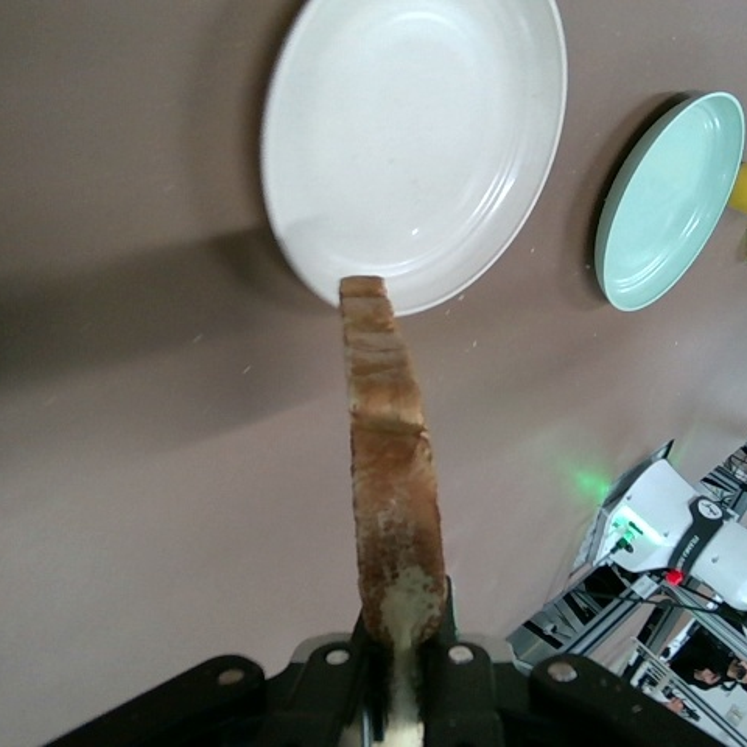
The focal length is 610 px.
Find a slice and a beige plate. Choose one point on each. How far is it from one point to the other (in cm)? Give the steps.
Slice: pixel (392, 450), depth: about 12.5 cm
Beige plate: pixel (411, 140), depth: about 33.1 cm
Difference across the image: about 14.7 cm
Depth difference = 33.1 - 12.5 = 20.6 cm
Distance = sqrt(difference across the image^2 + depth difference^2) = sqrt(14.7^2 + 20.6^2) = 25.3 cm
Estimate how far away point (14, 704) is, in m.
0.360
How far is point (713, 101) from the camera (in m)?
0.499
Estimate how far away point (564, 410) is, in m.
0.671
